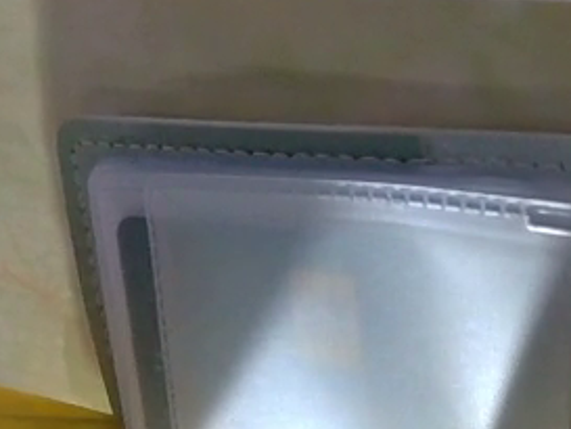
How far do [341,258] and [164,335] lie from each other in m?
0.034

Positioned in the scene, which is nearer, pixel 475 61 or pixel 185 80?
pixel 475 61

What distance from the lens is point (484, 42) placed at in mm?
86

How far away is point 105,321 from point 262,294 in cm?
4.1

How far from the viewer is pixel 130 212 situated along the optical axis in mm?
114

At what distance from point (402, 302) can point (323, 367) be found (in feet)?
0.051

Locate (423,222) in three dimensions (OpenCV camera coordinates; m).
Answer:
(0.014, 0.001, 0.084)

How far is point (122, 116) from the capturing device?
4.84 inches

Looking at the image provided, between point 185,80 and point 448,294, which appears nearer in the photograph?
point 448,294

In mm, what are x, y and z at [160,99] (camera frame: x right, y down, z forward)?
(-16, -15, 117)

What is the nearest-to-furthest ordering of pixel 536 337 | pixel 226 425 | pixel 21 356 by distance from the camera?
pixel 536 337, pixel 226 425, pixel 21 356

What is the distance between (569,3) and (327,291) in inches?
1.60

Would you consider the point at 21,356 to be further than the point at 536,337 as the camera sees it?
Yes

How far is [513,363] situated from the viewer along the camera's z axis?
0.081m

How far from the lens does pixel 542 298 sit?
0.077m

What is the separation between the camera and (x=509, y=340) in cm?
8.1

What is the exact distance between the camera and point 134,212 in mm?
114

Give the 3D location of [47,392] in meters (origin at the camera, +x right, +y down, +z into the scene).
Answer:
(-0.041, 0.032, 0.150)

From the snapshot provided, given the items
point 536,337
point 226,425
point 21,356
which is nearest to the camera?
point 536,337

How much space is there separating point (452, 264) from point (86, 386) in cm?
8.1

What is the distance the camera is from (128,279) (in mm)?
115

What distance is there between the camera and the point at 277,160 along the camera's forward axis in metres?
0.102

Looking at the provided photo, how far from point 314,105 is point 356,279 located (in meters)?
0.023
